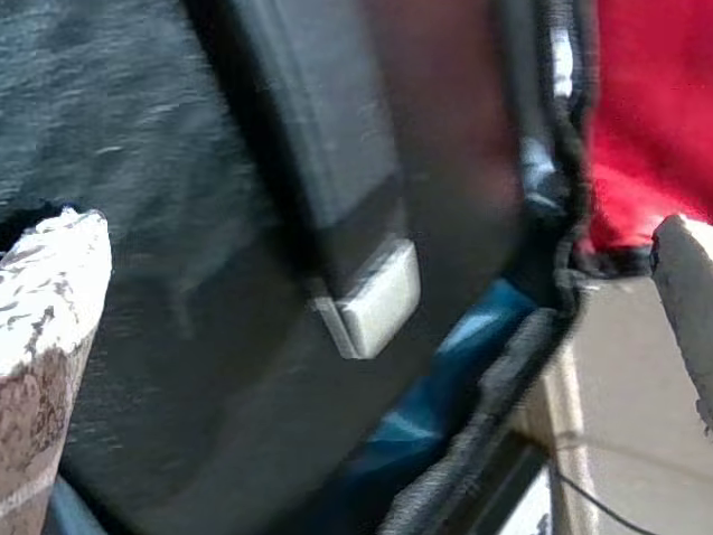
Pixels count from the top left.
If I'm looking through this camera, how far away is the spot at (3, 151) in meters? No need to be exact. Return JSON.
Answer: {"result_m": 0.12}
If I'm looking through this camera, how far away is the spot at (33, 40) in meters? No need to be exact. Return JSON.
Answer: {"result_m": 0.12}
If I'm looking through this camera, how far away is the spot at (414, 425) in meters? No need to be exact. Return JSON.
Answer: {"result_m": 0.23}
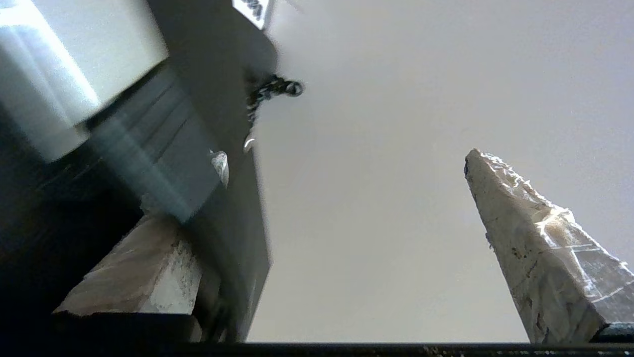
If I'm looking through this camera, how far away is the spot at (361, 31) in meters? No need to be exact. Return JSON.
Answer: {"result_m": 0.33}
If I'm looking through this camera, how far away is the spot at (310, 220) in meters? No need to be exact. Return JSON.
Answer: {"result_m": 0.38}
If I'm looking through this camera, how far away is the spot at (309, 28) in meters? No need to be exact. Return JSON.
Answer: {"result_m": 0.34}
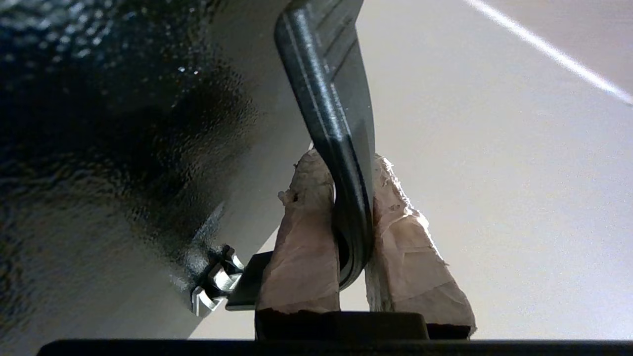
If I'm looking through this camera, how far away is the spot at (197, 212) in meters? No need to be exact. Return JSON.
Answer: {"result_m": 0.11}
If I'm looking through this camera, how far away is the spot at (189, 210) in meters? No need to be exact. Return JSON.
Answer: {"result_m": 0.10}
If I'm looking through this camera, how far away is the spot at (201, 173) in meters? No need to be exact. Return JSON.
Answer: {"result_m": 0.10}
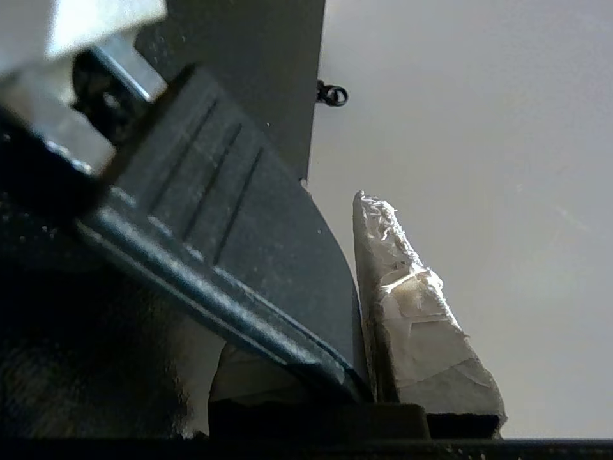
If I'm looking through this camera, how far away is the spot at (386, 61) in meters? No need to be exact. Return JSON.
Answer: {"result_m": 0.32}
If I'm looking through this camera, how far away is the spot at (369, 66) in meters? No need to be exact. Return JSON.
Answer: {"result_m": 0.32}
If I'm looking through this camera, how far away is the spot at (388, 188) in meters? No need to be exact. Return JSON.
Answer: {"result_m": 0.37}
